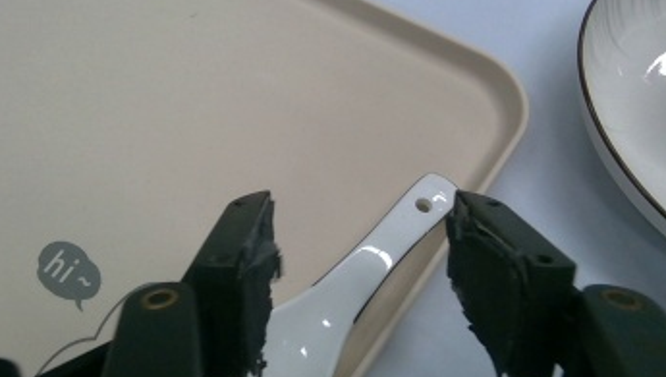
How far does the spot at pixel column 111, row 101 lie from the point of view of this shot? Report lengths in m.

0.20

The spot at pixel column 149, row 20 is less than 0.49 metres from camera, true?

yep

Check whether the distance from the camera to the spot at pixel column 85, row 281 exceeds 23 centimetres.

nope

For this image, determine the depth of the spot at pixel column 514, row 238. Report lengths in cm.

8

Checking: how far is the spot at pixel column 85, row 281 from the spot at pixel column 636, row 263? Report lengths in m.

0.21

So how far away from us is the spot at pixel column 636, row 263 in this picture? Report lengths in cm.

16

